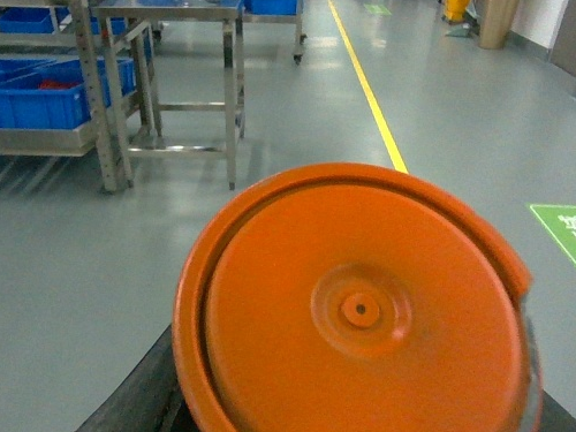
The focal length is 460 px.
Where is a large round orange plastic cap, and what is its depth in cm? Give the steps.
Location: (349, 326)
Endpoints: (175, 312), (518, 312)
Size in the image = 518 − 175 = 343 px
Physical size ≈ 4.9 cm
Depth = focal length × physical size ÷ size in the image = 460 × 4.9 ÷ 343 = 6.6 cm
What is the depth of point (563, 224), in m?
1.906
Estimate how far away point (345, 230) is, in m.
0.067
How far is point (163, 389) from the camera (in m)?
0.067
